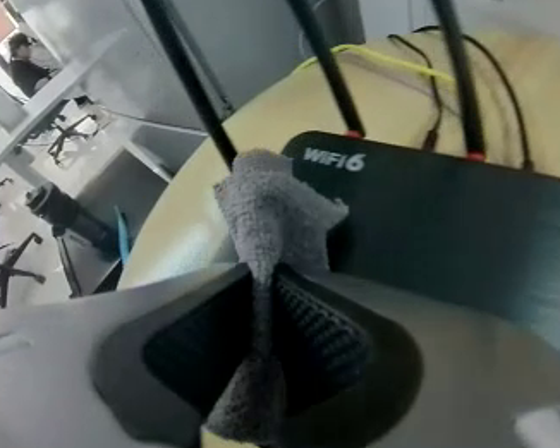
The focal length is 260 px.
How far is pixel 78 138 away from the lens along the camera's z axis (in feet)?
7.951

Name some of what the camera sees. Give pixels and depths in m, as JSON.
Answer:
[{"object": "cloth", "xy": [265, 203], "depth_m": 0.118}]

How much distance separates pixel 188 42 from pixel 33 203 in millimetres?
519

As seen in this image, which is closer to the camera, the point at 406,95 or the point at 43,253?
the point at 406,95

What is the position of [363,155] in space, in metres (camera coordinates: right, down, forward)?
(0.054, -0.042, 0.158)

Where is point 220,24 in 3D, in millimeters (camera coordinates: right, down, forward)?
(-84, -281, 289)

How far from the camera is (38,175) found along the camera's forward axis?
2.729 ft

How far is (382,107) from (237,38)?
0.854 ft

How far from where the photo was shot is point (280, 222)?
0.120 metres

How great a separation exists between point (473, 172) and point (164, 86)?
352mm

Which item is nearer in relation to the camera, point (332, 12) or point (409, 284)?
point (409, 284)

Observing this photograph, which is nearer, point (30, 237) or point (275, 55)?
point (275, 55)

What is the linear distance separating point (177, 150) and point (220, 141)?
40.5 centimetres

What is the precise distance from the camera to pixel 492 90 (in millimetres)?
190

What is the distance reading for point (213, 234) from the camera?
8.76 inches

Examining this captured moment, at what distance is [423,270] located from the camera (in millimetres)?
122

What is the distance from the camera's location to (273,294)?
0.384ft

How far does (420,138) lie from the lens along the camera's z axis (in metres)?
0.200
